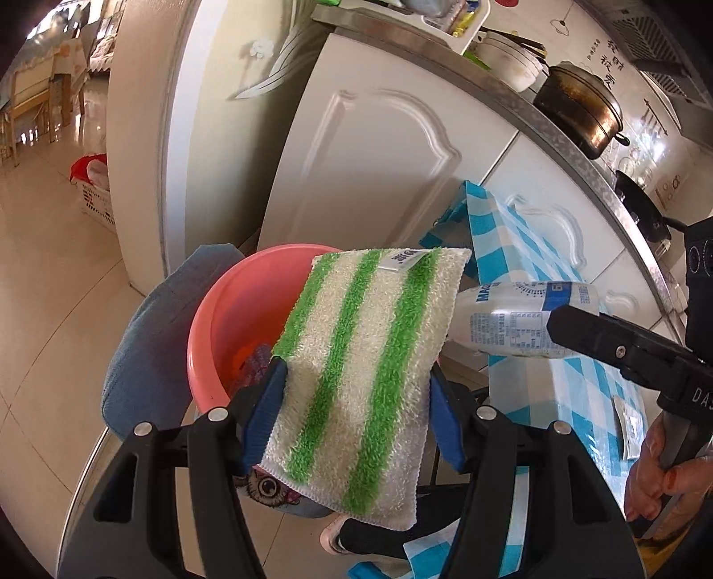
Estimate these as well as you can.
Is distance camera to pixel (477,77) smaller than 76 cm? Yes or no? yes
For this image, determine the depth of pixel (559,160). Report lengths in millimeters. about 372 mm
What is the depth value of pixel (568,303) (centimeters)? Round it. about 10 cm
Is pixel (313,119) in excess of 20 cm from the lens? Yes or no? yes
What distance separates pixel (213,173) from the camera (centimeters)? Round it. about 48 cm
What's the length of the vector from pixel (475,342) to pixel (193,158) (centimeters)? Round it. about 51 cm
